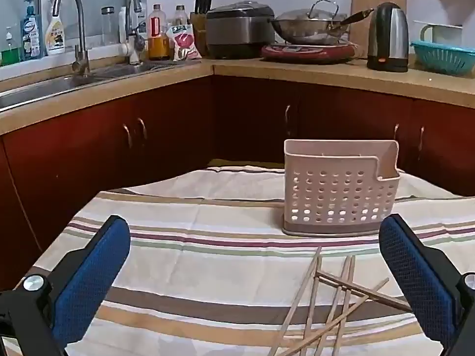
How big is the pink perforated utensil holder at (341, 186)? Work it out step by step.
Physical span ≈ 15.6 cm
Edges: (340, 235), (341, 140)
Span in the image = sqrt((341 - 340)^2 + (235 - 140)^2) = 95 px
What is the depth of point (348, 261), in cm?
40.7
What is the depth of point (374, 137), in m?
0.844
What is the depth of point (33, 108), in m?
0.584
